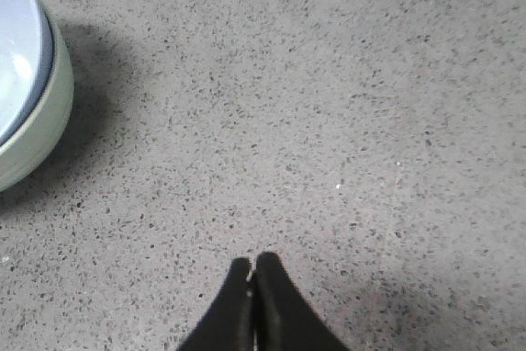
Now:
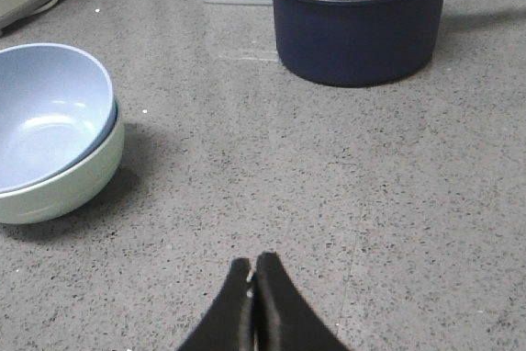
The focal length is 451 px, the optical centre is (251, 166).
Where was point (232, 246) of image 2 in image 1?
[231, 226]
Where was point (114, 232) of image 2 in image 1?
[80, 203]
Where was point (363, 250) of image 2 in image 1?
[398, 234]
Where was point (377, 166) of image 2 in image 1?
[418, 101]
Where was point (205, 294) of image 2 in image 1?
[200, 295]
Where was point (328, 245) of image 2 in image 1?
[352, 227]
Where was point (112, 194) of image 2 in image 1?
[71, 143]
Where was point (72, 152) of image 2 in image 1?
[8, 85]
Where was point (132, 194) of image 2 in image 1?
[97, 143]
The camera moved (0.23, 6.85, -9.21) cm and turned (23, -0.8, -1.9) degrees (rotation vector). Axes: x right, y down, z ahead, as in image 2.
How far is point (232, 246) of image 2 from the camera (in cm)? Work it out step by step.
Match in image 1: (231, 226)
Lens distortion: small
Corrected for the turn = (231, 226) rotated by (-23, 0.8, 1.9) degrees = (229, 432)
Shift in y = 432 - 246 = 186 px
Pixels from centre = 432 - 166 = 266 px
Depth = (focal length * move down - pixels from centre * move ahead) / shift = (451 * 6.85 - 266 * (-9.21)) / 186 = (3089.35 - (-2449.86)) / 186 = 5539.21 / 186 = 29.8 cm
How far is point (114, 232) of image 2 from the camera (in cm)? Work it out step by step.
Match in image 1: (80, 203)
Lens distortion: small
Corrected for the turn = (80, 203) rotated by (-23, 0.8, 1.9) degrees = (62, 395)
Shift in y = 395 - 232 = 163 px
Pixels from centre = 395 - 166 = 229 px
Depth = (focal length * move down - pixels from centre * move ahead) / shift = (451 * 6.85 - 229 * (-9.21)) / 163 = (3089.35 - (-2109.09)) / 163 = 5198.44 / 163 = 31.9 cm
